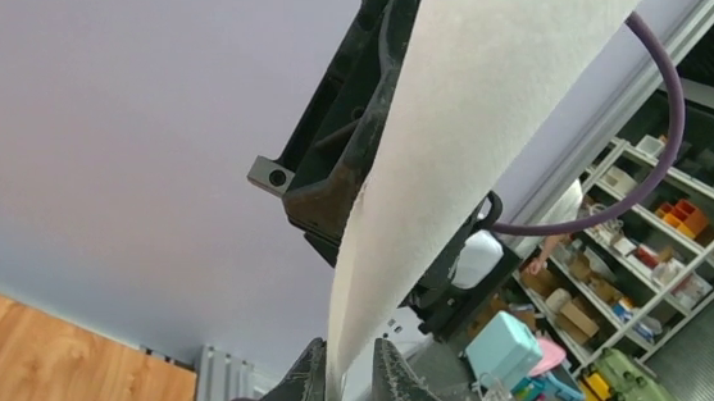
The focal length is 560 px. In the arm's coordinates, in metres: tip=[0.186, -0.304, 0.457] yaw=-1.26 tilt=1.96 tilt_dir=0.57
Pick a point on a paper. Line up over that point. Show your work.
Paper: pixel (513, 28)
Going straight down, the gripper lands: below the image
Error right in the image ≈ -0.017 m
Error up in the image ≈ -0.016 m, ignoring height (the point only appears above the landing spot because of the viewpoint)
Image right, in the arm's axes = (cos(yaw), sin(yaw)) = (cos(-1.26), sin(-1.26)) = (0.306, -0.952)
Image up, in the arm's axes = (-sin(yaw), cos(yaw)) = (0.952, 0.306)
Move = error right * image right + error up * image up = -0.017 * (0.306, -0.952) + (-0.016) * (0.952, 0.306) = (-0.020, 0.011) m
Goal = tip + move = (0.186, -0.304) + (-0.020, 0.011) = (0.166, -0.293) m
Length of the move = sqrt((-0.020)^2 + 0.011^2) = 0.023 m
Already lined up (within 0.02 m)? 0.023 >= 0.02, so no
